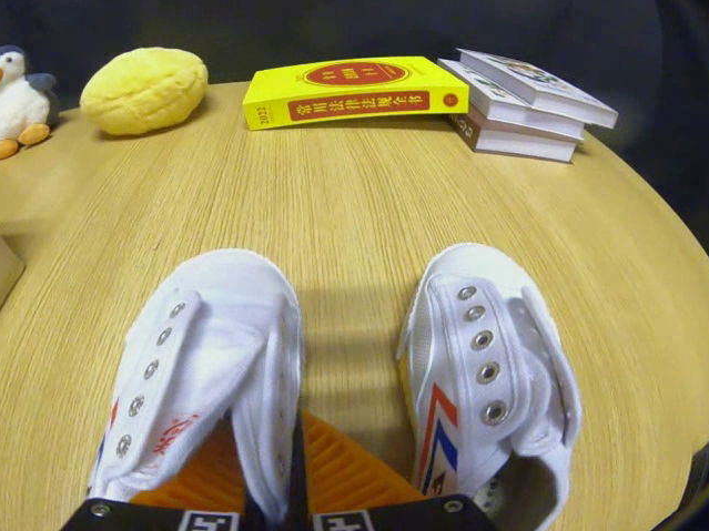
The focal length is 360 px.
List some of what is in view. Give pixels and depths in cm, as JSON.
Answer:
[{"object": "penguin plush", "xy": [14, 101], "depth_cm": 30.2}, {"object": "lumpy yellow cushion", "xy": [143, 90], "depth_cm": 31.4}, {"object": "table", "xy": [331, 201], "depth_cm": 28.9}, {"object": "yellow book", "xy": [353, 90], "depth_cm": 35.6}]

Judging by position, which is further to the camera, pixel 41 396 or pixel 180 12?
pixel 180 12

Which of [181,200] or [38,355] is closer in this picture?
[38,355]

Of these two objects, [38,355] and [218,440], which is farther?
[38,355]

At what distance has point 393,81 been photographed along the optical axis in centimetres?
37.3

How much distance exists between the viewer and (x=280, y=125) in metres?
0.378

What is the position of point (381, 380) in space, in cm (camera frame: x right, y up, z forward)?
(1.6, -7.0, 18.5)

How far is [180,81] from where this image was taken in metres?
0.333

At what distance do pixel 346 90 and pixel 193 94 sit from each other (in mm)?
183

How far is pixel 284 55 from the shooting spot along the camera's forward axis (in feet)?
1.764

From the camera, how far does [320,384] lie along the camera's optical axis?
7.11 inches

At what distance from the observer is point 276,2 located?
0.454 m

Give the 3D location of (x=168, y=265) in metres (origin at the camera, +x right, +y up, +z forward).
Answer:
(-0.127, 0.000, 0.227)

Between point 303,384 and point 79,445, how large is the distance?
13.2 centimetres

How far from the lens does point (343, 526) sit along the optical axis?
65mm

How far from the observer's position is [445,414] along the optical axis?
128 mm

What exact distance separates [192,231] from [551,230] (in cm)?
30.3

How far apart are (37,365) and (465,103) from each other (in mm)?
489
